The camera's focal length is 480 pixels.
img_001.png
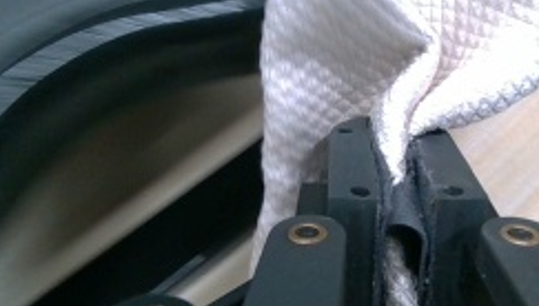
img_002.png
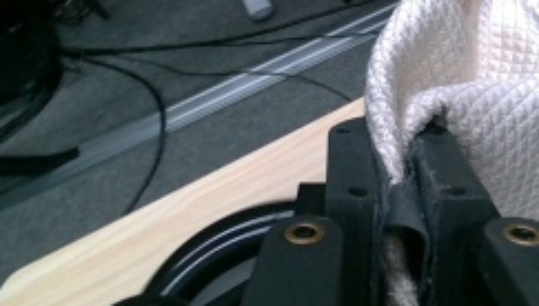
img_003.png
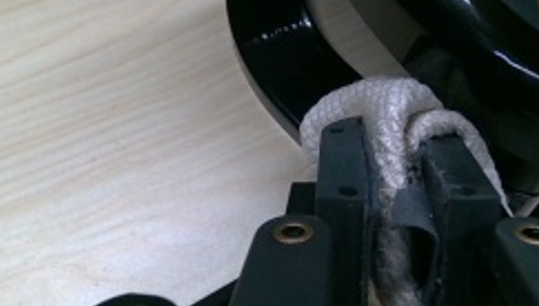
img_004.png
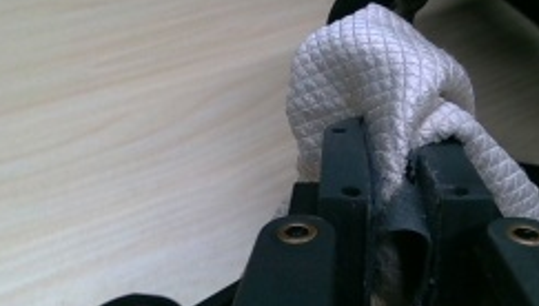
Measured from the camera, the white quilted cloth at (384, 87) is 10.3 centimetres away.
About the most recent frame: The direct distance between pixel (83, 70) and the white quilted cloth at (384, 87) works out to 27.1 centimetres.
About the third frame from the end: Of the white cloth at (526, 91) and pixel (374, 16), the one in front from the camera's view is the white cloth at (526, 91).
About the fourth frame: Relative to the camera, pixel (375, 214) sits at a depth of 8.7 centimetres.
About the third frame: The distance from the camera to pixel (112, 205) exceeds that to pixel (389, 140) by 11.1 centimetres.
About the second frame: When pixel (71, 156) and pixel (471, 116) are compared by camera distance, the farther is pixel (71, 156).
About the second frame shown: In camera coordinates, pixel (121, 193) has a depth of 127.1 centimetres.
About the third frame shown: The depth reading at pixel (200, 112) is 22.0 centimetres.
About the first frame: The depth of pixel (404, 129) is 9.6 centimetres.
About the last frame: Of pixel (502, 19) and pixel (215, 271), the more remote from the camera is pixel (502, 19).
